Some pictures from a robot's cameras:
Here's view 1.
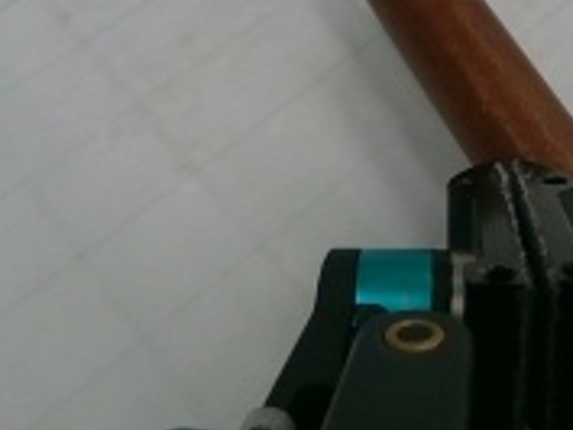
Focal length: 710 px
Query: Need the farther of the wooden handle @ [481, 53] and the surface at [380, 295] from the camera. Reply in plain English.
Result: In terms of distance to the camera, between the wooden handle @ [481, 53] and the surface at [380, 295] the larger belongs to the wooden handle @ [481, 53].
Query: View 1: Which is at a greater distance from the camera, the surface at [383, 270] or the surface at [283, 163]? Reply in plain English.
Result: Out of the surface at [383, 270] and the surface at [283, 163], the one further from the camera is the surface at [283, 163].
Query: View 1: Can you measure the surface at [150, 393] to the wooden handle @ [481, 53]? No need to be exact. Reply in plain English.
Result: Going straight from the surface at [150, 393] to the wooden handle @ [481, 53] covers 8 cm.
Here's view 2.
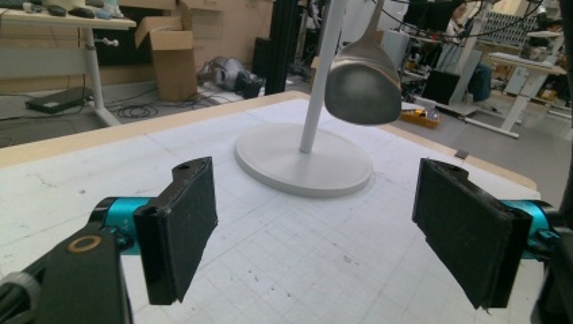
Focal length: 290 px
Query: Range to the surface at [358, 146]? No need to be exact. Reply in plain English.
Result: The surface at [358, 146] is at a depth of 53 cm.
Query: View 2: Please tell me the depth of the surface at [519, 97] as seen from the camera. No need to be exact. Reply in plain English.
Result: Seen from the camera, the surface at [519, 97] lies at a depth of 302 cm.
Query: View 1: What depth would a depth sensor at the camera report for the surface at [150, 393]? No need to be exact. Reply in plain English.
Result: The range from the camera to the surface at [150, 393] is 12 cm.
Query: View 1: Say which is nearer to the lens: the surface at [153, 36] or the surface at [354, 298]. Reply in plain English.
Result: From the camera's viewpoint, the closer of the surface at [153, 36] and the surface at [354, 298] is the surface at [354, 298].
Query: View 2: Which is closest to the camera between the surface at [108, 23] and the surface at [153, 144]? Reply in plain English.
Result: Looking at the surface at [108, 23] and the surface at [153, 144], what sits nearer the lens is the surface at [153, 144].
